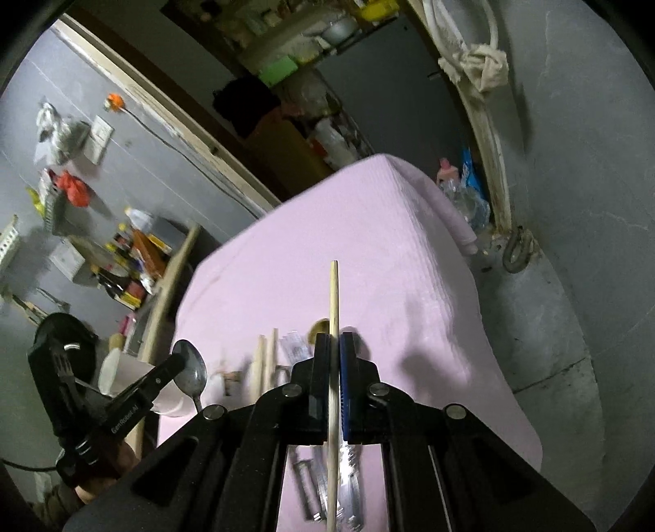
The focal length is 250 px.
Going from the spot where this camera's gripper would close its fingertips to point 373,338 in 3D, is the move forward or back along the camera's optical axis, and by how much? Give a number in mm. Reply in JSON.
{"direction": "forward", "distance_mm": 65}

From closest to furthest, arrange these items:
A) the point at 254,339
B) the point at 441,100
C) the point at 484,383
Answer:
the point at 484,383 → the point at 254,339 → the point at 441,100

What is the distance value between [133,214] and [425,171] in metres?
1.197

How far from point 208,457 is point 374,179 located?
1.065 ft

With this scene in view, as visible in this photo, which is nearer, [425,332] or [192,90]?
[425,332]

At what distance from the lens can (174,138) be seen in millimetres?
533

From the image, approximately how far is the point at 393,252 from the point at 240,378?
212mm

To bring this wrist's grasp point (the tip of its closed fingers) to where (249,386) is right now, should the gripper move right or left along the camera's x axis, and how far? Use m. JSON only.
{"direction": "left", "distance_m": 0.086}

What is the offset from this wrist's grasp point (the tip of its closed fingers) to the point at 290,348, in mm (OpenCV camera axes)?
(-40, 35, 110)

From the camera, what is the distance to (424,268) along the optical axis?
202 mm

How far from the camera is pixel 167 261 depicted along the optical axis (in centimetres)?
77.6

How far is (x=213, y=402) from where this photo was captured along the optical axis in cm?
26.0

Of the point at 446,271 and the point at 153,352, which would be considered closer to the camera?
the point at 446,271

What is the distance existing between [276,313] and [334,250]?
9.5 centimetres

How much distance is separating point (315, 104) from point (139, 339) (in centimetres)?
175.8

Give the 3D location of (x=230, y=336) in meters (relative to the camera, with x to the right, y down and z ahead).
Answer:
(-0.129, 0.080, 0.306)

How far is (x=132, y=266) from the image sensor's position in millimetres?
774

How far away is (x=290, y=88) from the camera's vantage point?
1.390m

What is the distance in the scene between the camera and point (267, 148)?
4.401ft

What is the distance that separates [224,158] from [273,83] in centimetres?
113.1

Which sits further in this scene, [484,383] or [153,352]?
[153,352]

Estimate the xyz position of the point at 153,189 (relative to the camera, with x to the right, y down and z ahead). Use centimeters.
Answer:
(-57.5, -28.4, 64.1)

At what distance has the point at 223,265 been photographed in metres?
0.425

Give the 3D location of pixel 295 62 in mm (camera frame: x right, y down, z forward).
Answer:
(-221, -1402, 1200)

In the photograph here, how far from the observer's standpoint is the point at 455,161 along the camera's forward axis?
993 mm

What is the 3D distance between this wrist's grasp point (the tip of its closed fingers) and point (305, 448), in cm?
11.0

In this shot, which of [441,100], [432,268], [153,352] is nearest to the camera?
[432,268]
